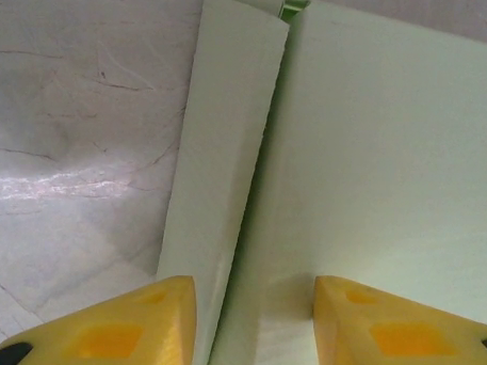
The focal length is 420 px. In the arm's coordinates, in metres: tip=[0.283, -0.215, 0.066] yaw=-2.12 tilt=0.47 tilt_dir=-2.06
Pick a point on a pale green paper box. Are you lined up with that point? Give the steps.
Pale green paper box: pixel (418, 181)
Spot straight below the gripper: (255, 298)
Gap right in the picture ~ 0.045 m
Gap up in the picture ~ 0.018 m
Picture right, in the arm's axes = (cos(yaw), sin(yaw)) = (cos(-2.12), sin(-2.12)) = (-0.522, -0.853)
Picture up, in the arm's axes = (-sin(yaw), cos(yaw)) = (0.853, -0.522)
Move = gap right * picture right + gap up * picture up = 0.045 * (-0.522, -0.853) + 0.018 * (0.853, -0.522) = (-0.008, -0.048) m
Target = tip + move = (0.283, -0.215) + (-0.008, -0.048) = (0.275, -0.263) m
Length of the move = sqrt((-0.008)**2 + (-0.048)**2) = 0.049 m
Lined up (within 0.02 m)? 0.049 >= 0.02, so no
